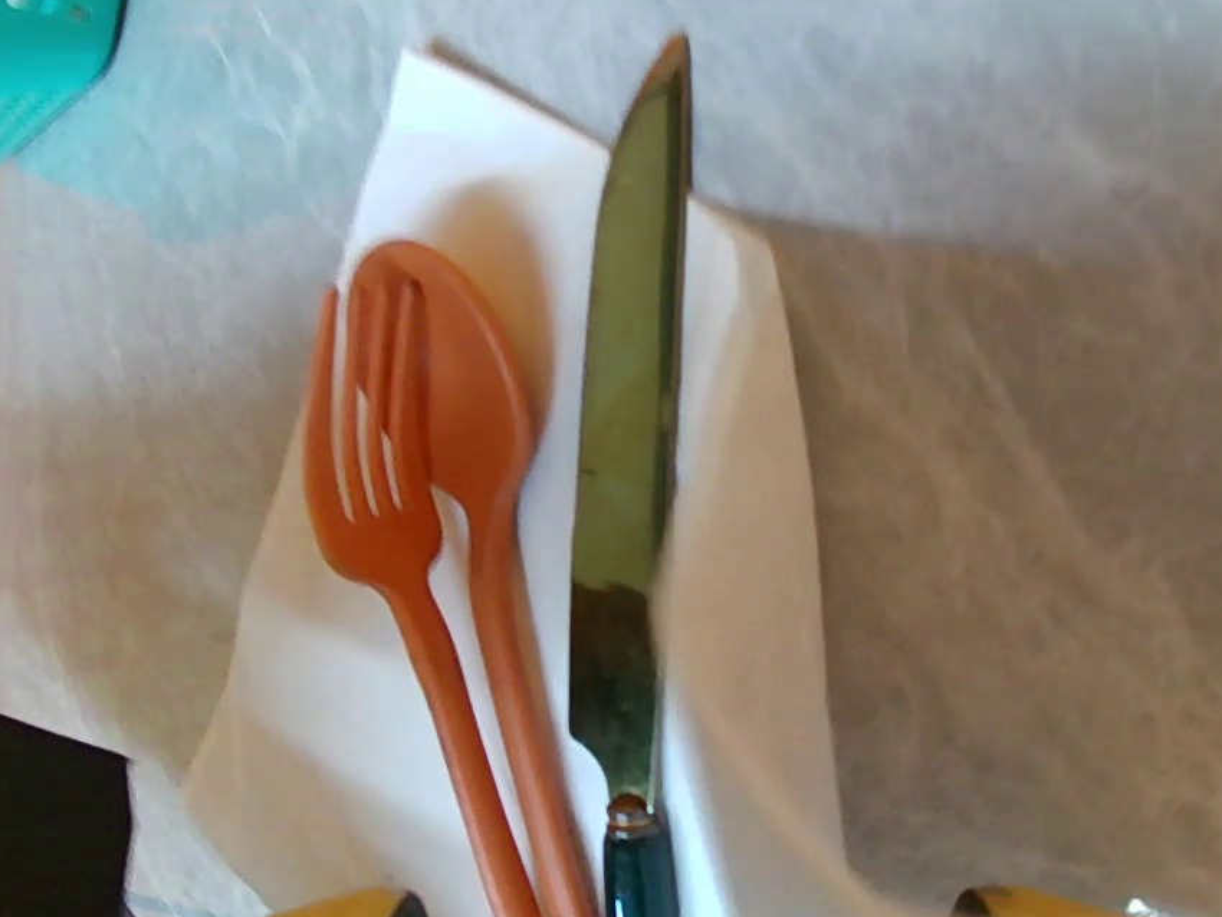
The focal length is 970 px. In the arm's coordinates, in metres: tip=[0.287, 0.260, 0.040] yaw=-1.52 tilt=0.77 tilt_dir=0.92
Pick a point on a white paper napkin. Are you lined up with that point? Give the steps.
White paper napkin: pixel (741, 562)
Spot straight below the gripper: (852, 799)
Error right in the image: about -0.015 m
Error up in the image: about 0.032 m
Image right, in the arm's axes = (cos(yaw), sin(yaw)) = (cos(-1.52), sin(-1.52)) = (0.051, -0.999)
Image up, in the arm's axes = (-sin(yaw), cos(yaw)) = (0.999, 0.051)
Move = error right * image right + error up * image up = -0.015 * (0.051, -0.999) + 0.032 * (0.999, 0.051) = (0.031, 0.017) m
Target = tip + move = (0.287, 0.260) + (0.031, 0.017) = (0.318, 0.277) m
Length of the move = sqrt(0.031^2 + 0.017^2) = 0.035 m
Lined up (within 0.02 m)? 0.035 >= 0.02, so no
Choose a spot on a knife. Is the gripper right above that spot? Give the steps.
Knife: pixel (634, 388)
Spot straight below the gripper: (852, 799)
Error right in the image: about -0.031 m
Error up in the image: about 0.055 m
Image right, in the arm's axes = (cos(yaw), sin(yaw)) = (cos(-1.52), sin(-1.52)) = (0.051, -0.999)
Image up, in the arm's axes = (-sin(yaw), cos(yaw)) = (0.999, 0.051)
Move = error right * image right + error up * image up = -0.031 * (0.051, -0.999) + 0.055 * (0.999, 0.051) = (0.053, 0.034) m
Target = tip + move = (0.287, 0.260) + (0.053, 0.034) = (0.340, 0.294) m
Length of the move = sqrt(0.053^2 + 0.034^2) = 0.063 m
Lined up (within 0.02 m)? 0.063 >= 0.02, so no
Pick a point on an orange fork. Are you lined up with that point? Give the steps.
Orange fork: pixel (374, 502)
Spot straight below the gripper: (852, 799)
Error right in the image: about -0.077 m
Error up in the image: about 0.037 m
Image right, in the arm's axes = (cos(yaw), sin(yaw)) = (cos(-1.52), sin(-1.52)) = (0.051, -0.999)
Image up, in the arm's axes = (-sin(yaw), cos(yaw)) = (0.999, 0.051)
Move = error right * image right + error up * image up = -0.077 * (0.051, -0.999) + 0.037 * (0.999, 0.051) = (0.033, 0.079) m
Target = tip + move = (0.287, 0.260) + (0.033, 0.079) = (0.320, 0.339) m
Length of the move = sqrt(0.033^2 + 0.079^2) = 0.086 m
Lined up (within 0.02 m)? 0.086 >= 0.02, so no
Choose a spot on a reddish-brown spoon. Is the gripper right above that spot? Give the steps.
Reddish-brown spoon: pixel (478, 388)
Spot straight below the gripper: (852, 799)
Error right in the image: about -0.059 m
Error up in the image: about 0.055 m
Image right, in the arm's axes = (cos(yaw), sin(yaw)) = (cos(-1.52), sin(-1.52)) = (0.051, -0.999)
Image up, in the arm's axes = (-sin(yaw), cos(yaw)) = (0.999, 0.051)
Move = error right * image right + error up * image up = -0.059 * (0.051, -0.999) + 0.055 * (0.999, 0.051) = (0.052, 0.062) m
Target = tip + move = (0.287, 0.260) + (0.052, 0.062) = (0.339, 0.322) m
Length of the move = sqrt(0.052^2 + 0.062^2) = 0.081 m
Lined up (within 0.02 m)? 0.081 >= 0.02, so no
